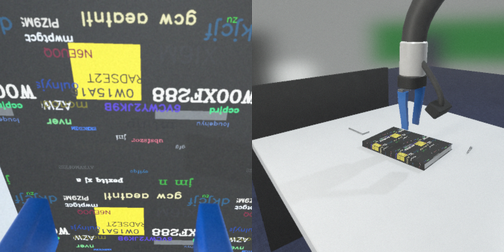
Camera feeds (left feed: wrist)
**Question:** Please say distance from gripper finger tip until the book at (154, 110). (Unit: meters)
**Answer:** About 0.05 meters from the book at (154, 110).

